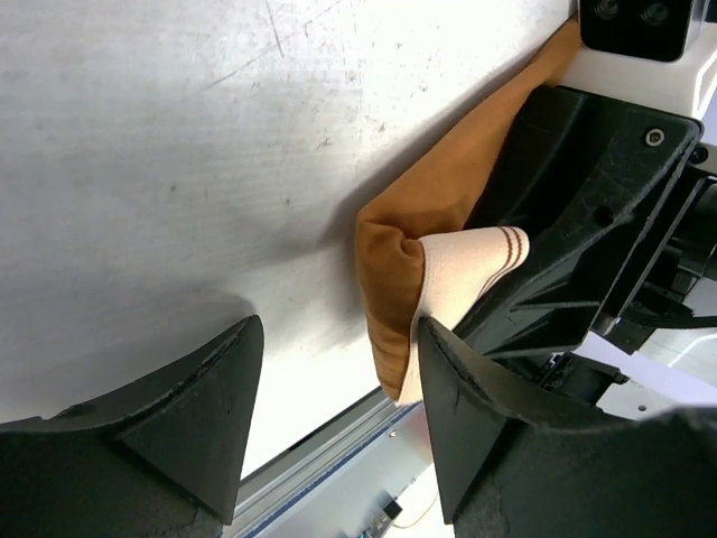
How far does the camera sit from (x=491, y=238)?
0.157 meters

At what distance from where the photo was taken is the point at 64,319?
9.9 centimetres

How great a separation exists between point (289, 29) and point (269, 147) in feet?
0.091

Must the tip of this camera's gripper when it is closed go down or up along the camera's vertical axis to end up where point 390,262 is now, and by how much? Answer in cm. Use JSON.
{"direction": "up", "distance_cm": 2.1}

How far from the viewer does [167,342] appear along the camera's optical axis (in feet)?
0.422

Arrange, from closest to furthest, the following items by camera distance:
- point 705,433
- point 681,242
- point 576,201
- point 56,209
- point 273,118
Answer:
point 705,433 < point 56,209 < point 273,118 < point 576,201 < point 681,242

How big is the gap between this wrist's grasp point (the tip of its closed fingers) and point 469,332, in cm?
5.7

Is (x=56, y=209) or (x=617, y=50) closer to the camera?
(x=56, y=209)

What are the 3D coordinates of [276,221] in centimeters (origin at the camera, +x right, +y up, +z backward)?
(-2.4, 1.6, -13.1)

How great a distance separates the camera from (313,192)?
136 millimetres

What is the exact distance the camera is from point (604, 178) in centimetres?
17.0

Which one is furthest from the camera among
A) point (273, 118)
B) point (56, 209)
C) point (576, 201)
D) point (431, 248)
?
point (576, 201)

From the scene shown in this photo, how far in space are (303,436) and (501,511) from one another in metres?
0.210

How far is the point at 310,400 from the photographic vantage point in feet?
0.777

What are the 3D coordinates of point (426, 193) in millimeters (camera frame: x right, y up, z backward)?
(26, 30, -162)

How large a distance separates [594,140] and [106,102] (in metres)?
0.179

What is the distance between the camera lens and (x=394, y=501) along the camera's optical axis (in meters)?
0.817

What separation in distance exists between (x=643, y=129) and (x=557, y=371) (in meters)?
0.350

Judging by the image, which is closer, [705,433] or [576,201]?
[705,433]

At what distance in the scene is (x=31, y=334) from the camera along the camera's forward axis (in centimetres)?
9.6

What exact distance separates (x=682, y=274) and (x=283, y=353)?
22.2 centimetres

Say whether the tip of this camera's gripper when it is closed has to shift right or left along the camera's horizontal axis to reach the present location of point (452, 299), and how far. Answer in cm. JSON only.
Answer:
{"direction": "right", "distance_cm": 3.9}

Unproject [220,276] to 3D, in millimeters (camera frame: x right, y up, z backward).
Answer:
(-39, -1, -128)

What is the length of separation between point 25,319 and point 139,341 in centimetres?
3.1

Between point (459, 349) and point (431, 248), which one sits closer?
point (459, 349)

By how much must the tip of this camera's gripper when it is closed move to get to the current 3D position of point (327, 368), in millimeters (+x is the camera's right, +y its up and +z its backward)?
(-10, -31, -76)

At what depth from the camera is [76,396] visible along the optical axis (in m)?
0.116
